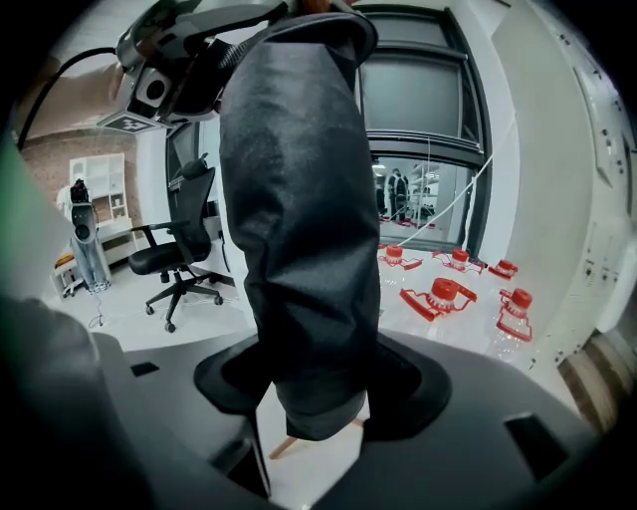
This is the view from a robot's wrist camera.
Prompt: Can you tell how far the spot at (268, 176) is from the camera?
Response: 6.0 cm

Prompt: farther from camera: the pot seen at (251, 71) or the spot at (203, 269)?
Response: pot not visible

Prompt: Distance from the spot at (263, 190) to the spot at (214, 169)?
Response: 125.2 cm

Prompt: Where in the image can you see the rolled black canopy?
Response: (298, 219)

